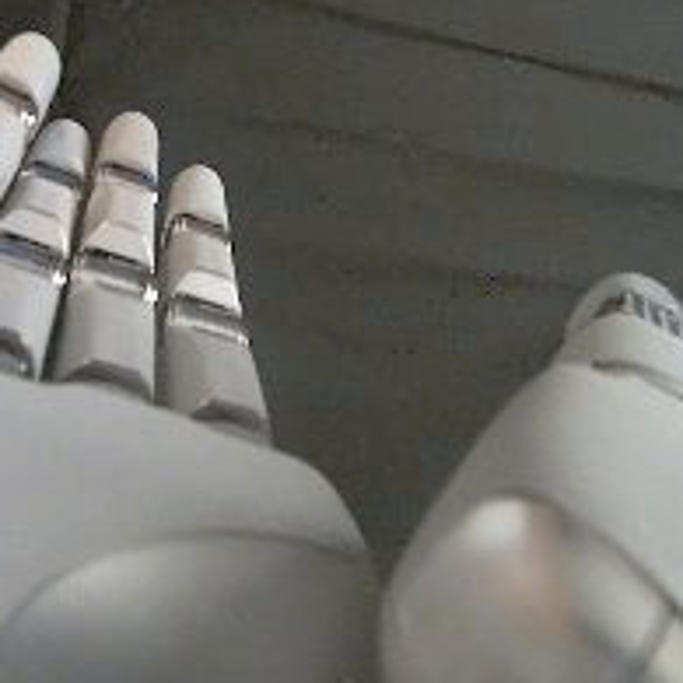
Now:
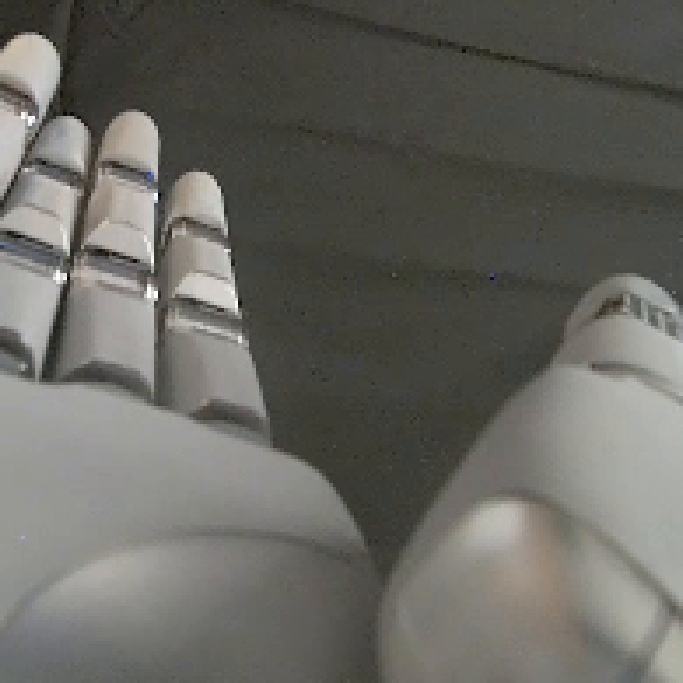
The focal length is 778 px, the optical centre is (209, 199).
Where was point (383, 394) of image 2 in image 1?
[382, 393]
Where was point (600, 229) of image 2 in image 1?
[602, 228]
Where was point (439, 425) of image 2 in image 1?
[438, 425]
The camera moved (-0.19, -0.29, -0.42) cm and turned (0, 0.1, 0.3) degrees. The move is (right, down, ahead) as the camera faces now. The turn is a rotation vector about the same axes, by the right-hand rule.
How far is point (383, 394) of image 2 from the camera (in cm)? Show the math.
In image 1: (382, 393)
Lens distortion: small, but non-square pixels can throw off triangulation
Depth by eye: about 62.1 cm
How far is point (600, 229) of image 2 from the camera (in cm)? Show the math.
In image 1: (602, 228)
Lens distortion: small
Corrected for the turn = (602, 228) rotated by (0, -0.1, -0.3) degrees = (600, 226)
Disparity in y = 226 - 229 = -3 px, too small to triangulate
Depth by eye: about 67.4 cm
